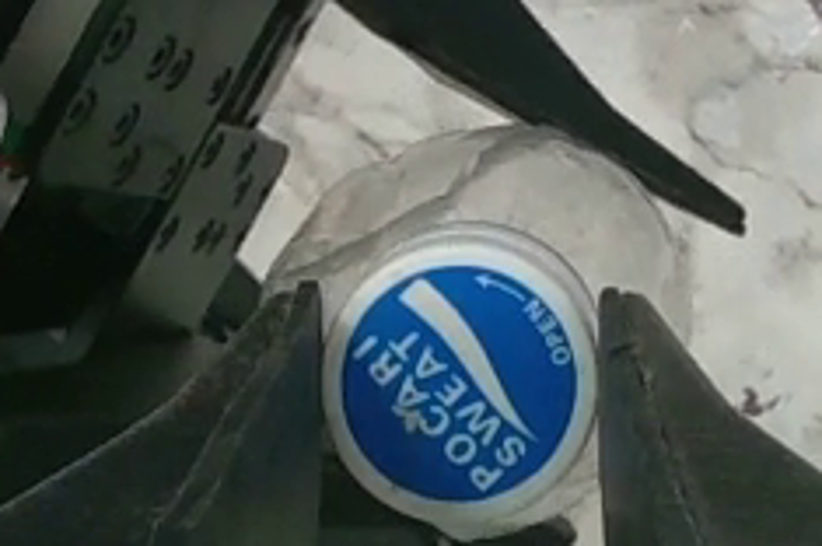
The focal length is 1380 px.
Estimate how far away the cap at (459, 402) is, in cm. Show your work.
Real size ≈ 3.4 cm
Edge pixels: (459, 225), (459, 537)
Apparent size = 537 − 225 = 312 px
Distance = focal length × real size / apparent size = 1380 × 3.4 / 312 = 15.0 cm
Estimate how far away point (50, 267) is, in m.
0.20
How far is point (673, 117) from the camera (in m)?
0.48
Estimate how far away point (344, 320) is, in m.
0.14
